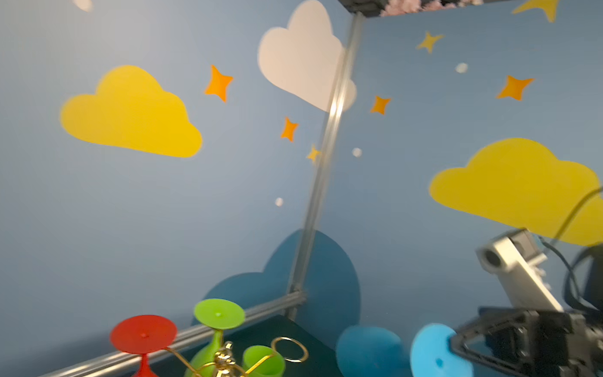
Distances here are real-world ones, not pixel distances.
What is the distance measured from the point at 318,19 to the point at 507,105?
1.585ft

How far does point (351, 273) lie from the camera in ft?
3.014

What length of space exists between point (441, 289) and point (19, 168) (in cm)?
90.4

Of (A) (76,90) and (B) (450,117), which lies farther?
(B) (450,117)

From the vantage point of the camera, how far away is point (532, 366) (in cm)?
29.2

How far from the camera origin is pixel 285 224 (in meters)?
0.929

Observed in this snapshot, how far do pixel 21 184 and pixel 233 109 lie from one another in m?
0.407

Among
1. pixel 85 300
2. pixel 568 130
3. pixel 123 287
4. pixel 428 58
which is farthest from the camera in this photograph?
pixel 428 58

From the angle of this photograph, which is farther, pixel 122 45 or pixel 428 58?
pixel 428 58

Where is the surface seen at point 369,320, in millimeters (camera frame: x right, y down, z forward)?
(207, 386, 872)

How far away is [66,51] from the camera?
42.7 centimetres

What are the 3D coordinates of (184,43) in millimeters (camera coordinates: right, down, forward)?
(-218, -240, 562)

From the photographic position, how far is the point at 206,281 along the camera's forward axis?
72.3cm

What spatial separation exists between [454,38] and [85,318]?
3.303 ft

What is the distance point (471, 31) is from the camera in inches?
31.04

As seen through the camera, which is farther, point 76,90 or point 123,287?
point 123,287

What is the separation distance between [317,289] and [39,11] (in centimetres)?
90.1

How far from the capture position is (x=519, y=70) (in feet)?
2.390

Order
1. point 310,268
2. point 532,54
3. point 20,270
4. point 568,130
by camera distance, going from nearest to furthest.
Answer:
point 20,270, point 568,130, point 532,54, point 310,268

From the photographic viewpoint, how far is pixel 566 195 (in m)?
0.659

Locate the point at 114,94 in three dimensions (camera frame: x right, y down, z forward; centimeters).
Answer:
(-31.2, -14.2, 48.4)

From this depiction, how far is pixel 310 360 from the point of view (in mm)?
801

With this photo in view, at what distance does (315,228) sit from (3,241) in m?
0.790
